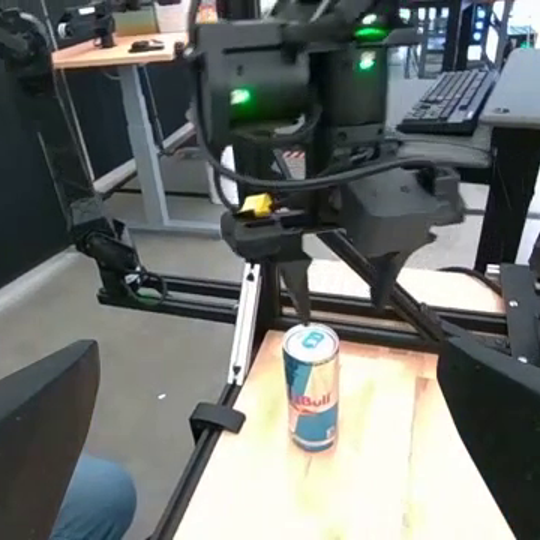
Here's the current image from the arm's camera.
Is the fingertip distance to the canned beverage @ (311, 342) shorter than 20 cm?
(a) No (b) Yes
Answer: a
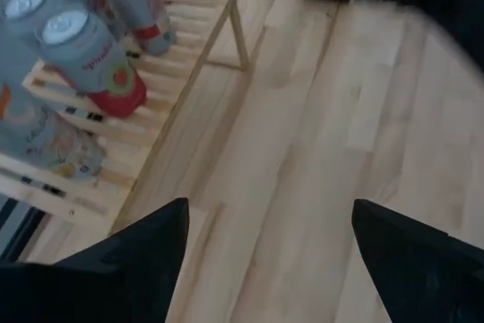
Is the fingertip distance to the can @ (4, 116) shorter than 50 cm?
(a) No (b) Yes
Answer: b
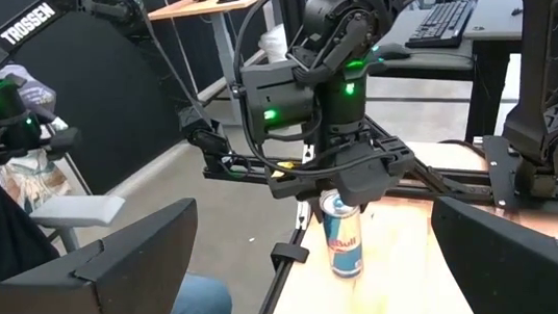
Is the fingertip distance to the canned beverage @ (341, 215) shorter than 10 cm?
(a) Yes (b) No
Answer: b
